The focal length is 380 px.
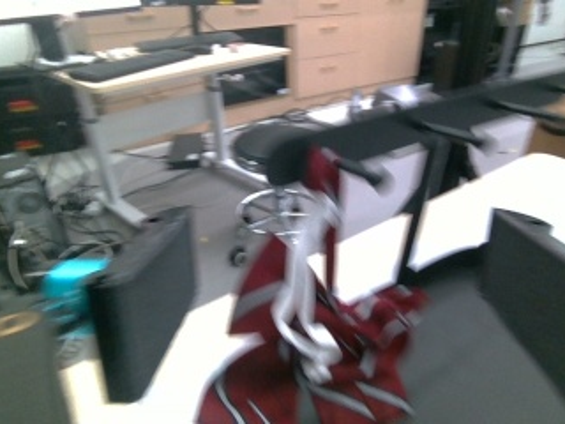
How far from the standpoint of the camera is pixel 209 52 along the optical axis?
4.792 ft

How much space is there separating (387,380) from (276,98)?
2.717 metres

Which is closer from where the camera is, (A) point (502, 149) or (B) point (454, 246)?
(B) point (454, 246)

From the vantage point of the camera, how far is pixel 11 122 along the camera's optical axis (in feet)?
7.191

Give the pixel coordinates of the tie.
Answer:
[315, 354]

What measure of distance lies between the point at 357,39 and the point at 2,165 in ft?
8.266

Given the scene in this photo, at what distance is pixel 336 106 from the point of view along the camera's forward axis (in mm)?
3047

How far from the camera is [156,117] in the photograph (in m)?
1.712

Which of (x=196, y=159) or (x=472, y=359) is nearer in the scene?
(x=472, y=359)

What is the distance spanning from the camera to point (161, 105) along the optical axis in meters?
1.711

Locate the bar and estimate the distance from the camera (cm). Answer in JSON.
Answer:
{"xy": [421, 124], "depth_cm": 19.0}

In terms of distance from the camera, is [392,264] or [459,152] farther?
[459,152]

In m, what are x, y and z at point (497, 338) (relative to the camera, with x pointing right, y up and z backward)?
(0.170, -0.100, -0.294)

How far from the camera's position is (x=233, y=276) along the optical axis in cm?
135.0

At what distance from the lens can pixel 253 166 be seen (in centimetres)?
116.6

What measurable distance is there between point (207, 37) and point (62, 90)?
3.684 feet

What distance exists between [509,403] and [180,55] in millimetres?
1397

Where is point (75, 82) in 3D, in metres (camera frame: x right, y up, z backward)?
(-0.596, 0.374, -1.119)

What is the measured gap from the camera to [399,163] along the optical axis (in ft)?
7.136
